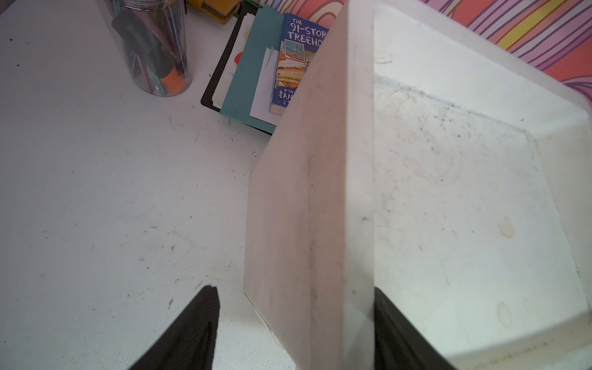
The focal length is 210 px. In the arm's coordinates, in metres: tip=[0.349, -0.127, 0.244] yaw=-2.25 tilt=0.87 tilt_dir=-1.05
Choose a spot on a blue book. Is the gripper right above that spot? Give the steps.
Blue book: pixel (303, 34)
Going straight down, the gripper lands at: (234, 269)
Error right in the picture: about 0.085 m
Error up in the picture: about 0.390 m
Picture right, in the arm's axes = (cos(yaw), sin(yaw)) = (cos(-2.25), sin(-2.25)) = (-0.628, -0.778)
Picture up, in the arm's axes = (-sin(yaw), cos(yaw)) = (0.778, -0.628)
Move = error right * picture right + error up * picture up = 0.085 * (-0.628, -0.778) + 0.390 * (0.778, -0.628) = (0.250, -0.311) m
Target = tip + move = (0.349, -0.127) + (0.250, -0.311) = (0.599, -0.438) m
Length of the move = sqrt(0.250^2 + (-0.311)^2) = 0.399 m
Lined up (within 0.02 m)? 0.399 >= 0.02, so no
